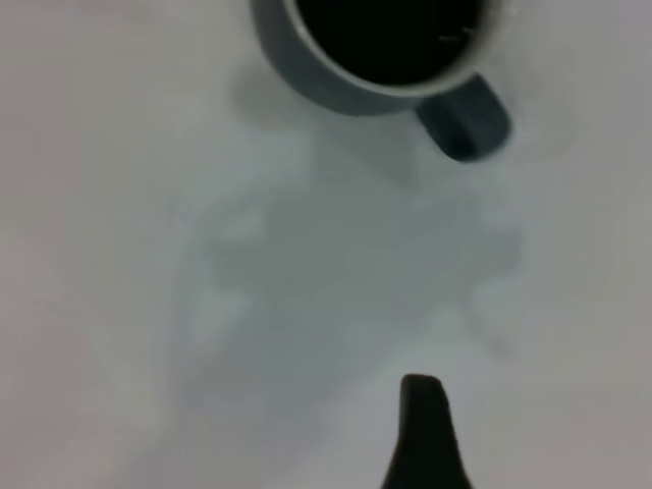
For this image, determine the depth of point x=626, y=24. Round it. 32 centimeters
how far point x=49, y=43 from point x=382, y=284
Round it. 19 centimeters
depth of point x=382, y=284
Round it. 33 centimeters
Guess how far point x=554, y=45 is from the lens. Round it. 32 centimeters
Depth reading at point x=526, y=302? Round it. 34 centimeters
Point x=88, y=262: more than 70 centimeters from the lens or not? Nope
Report the depth value at point x=49, y=43. Round it. 28 centimeters
